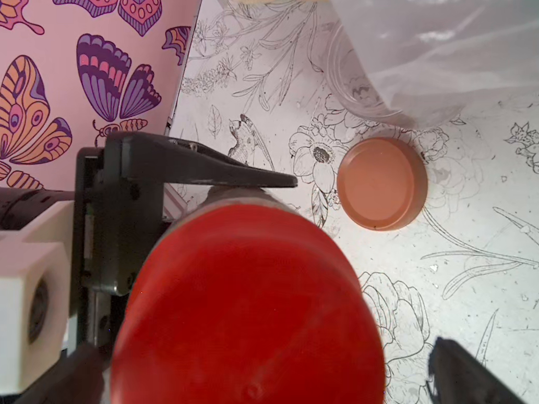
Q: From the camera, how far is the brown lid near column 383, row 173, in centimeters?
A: Approximately 32.2 centimeters.
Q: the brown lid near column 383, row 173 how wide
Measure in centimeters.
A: It's about 8.2 centimeters across.
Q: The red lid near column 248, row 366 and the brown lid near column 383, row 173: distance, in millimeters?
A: It's about 269 millimeters.
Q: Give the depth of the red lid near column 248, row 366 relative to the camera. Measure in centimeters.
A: About 8.0 centimeters.
